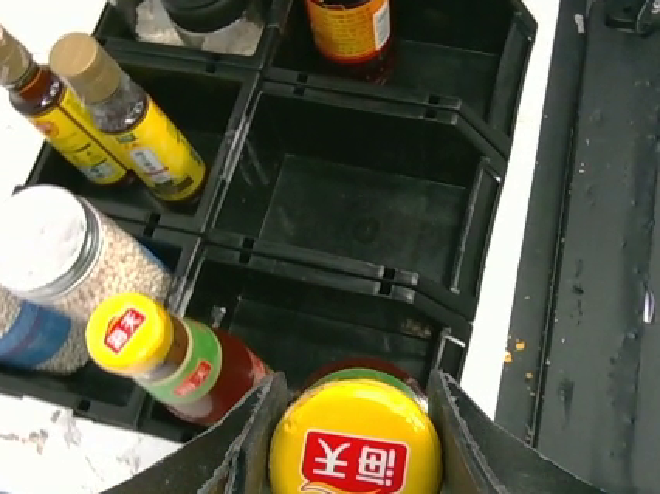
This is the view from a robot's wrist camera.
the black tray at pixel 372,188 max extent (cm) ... 17.6
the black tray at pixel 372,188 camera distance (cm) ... 46.2
